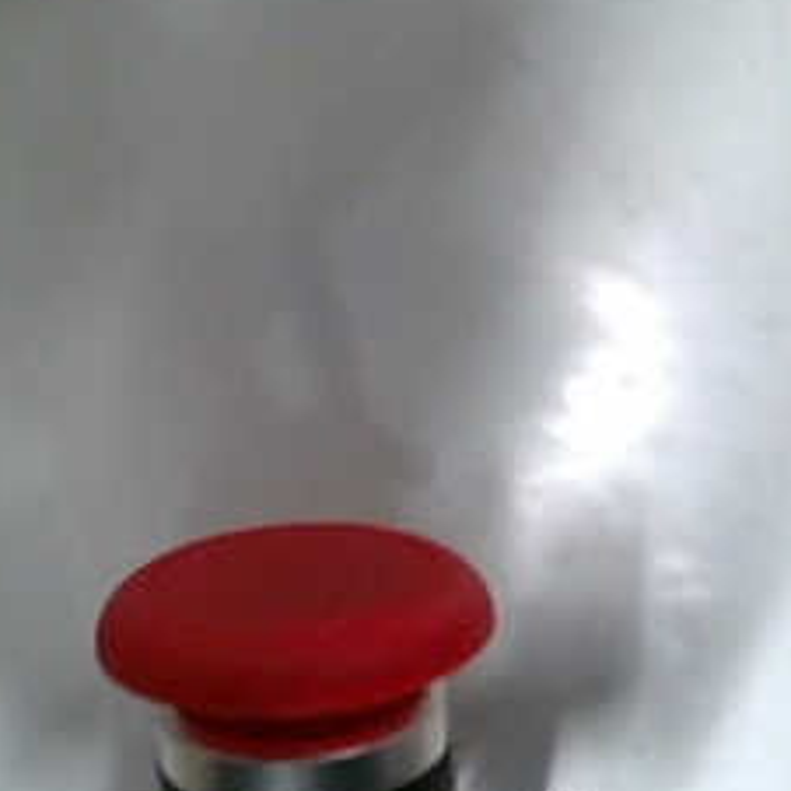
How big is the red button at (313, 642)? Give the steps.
Real size ≈ 3.8 cm
Edge pixels: (96, 642), (484, 642)
Apparent size = 484 - 96 = 388 px
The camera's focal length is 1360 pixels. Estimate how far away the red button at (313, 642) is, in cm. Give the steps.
Depth = focal length × real size / apparent size = 1360 × 3.8 / 388 = 13.3 cm
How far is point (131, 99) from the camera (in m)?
0.19
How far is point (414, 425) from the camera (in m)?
0.20
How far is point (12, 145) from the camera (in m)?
0.19
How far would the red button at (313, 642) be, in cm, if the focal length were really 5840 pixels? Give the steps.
Depth = focal length × real size / apparent size = 5840 × 3.8 / 388 = 57.2 cm
